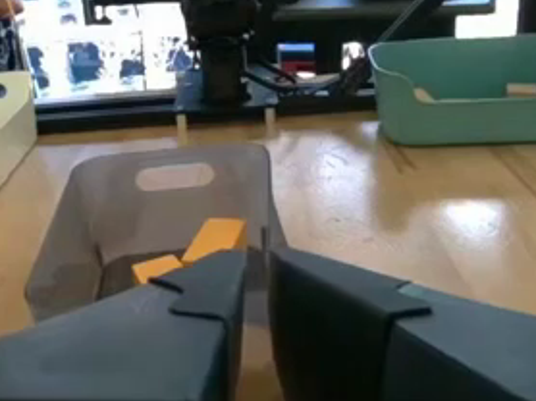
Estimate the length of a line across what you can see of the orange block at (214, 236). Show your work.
True size ≈ 3.9 cm
Edges: (191, 243), (245, 229)
Apparent size = √((245 − 191)² + (243 − 229)²) = 56 px
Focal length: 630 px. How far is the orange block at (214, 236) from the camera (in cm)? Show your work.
Depth = focal length × true size ÷ apparent size = 630 × 3.9 ÷ 56 = 43.9 cm
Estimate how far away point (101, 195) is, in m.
0.464
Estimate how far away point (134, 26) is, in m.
3.092
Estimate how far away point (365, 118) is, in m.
0.730
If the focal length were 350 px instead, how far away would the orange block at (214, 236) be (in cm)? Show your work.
Depth = focal length × true size ÷ apparent size = 350 × 3.9 ÷ 56 = 24.4 cm
